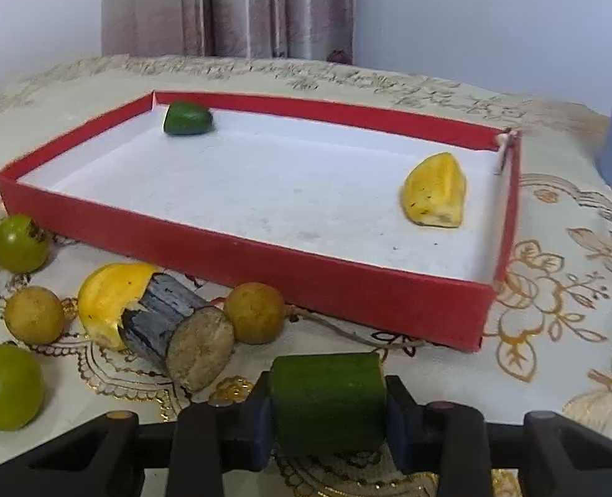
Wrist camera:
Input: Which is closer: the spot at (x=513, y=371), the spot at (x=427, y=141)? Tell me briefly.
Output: The spot at (x=513, y=371), I think.
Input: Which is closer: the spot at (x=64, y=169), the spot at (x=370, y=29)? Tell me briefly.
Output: The spot at (x=64, y=169), I think.
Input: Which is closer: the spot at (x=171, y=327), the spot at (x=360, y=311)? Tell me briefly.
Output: The spot at (x=171, y=327), I think.
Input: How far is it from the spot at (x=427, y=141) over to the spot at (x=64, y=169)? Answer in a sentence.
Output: I get 27.6cm.
